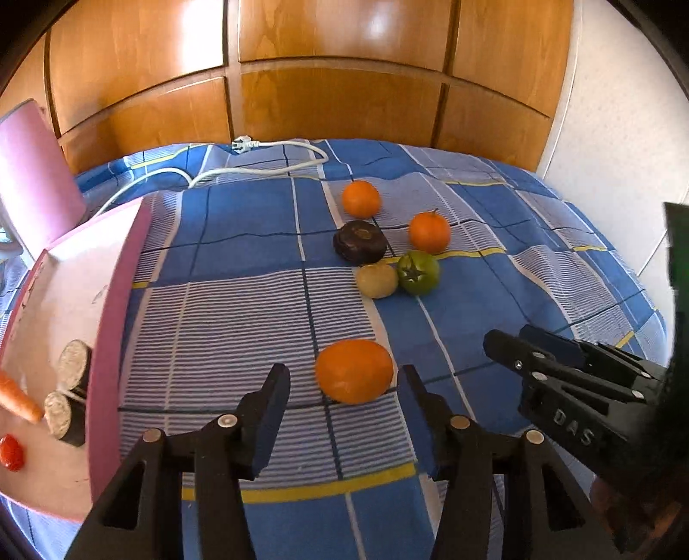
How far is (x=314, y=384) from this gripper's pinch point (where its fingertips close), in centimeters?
2.0

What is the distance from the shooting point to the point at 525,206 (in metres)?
0.309

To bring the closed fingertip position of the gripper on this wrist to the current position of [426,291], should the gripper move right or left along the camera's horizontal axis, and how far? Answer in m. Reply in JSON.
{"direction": "right", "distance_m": 0.059}

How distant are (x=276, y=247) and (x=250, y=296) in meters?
0.055

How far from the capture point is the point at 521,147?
18.29 inches

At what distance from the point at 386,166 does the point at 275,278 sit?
0.811 ft

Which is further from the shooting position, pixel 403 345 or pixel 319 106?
pixel 319 106

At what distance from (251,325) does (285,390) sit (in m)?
0.068

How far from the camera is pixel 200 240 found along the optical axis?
211 mm

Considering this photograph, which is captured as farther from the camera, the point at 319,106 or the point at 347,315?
the point at 319,106

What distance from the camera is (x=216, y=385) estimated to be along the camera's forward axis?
13.0cm

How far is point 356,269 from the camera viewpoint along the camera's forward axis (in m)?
0.202

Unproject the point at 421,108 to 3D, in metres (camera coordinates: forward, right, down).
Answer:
(0.384, 0.149, -0.359)

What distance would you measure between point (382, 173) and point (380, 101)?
192 mm

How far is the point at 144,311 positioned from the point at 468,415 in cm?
22.7

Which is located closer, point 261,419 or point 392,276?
point 261,419

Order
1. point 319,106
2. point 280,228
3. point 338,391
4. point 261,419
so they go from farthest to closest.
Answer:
point 319,106 → point 280,228 → point 338,391 → point 261,419

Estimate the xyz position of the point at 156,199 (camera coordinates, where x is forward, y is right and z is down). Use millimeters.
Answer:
(233, -213, -115)

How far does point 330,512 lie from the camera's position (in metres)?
0.092

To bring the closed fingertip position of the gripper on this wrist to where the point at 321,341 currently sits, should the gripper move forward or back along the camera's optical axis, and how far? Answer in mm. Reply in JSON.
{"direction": "forward", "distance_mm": 26}

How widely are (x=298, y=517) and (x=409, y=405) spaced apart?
0.075 meters

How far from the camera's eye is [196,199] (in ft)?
0.776

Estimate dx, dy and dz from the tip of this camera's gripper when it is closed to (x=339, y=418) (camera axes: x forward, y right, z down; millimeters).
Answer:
(-5, -1, 26)

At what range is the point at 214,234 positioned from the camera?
216 millimetres

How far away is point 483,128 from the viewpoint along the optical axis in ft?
1.390

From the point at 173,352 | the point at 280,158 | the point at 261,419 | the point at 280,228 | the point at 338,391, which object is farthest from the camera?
the point at 280,158

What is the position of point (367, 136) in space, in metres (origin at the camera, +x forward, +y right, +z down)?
(0.417, 0.047, -0.299)
